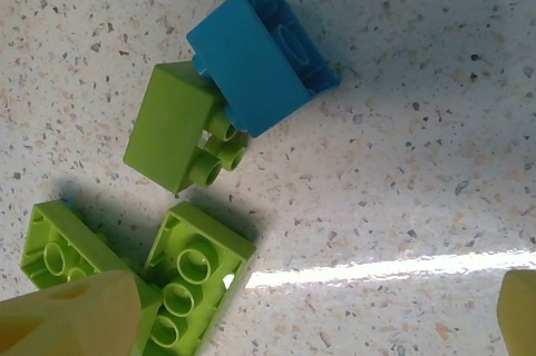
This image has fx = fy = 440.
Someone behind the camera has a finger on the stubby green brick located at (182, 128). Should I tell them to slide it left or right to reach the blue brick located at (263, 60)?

right

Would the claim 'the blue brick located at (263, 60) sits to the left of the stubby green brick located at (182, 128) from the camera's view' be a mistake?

yes

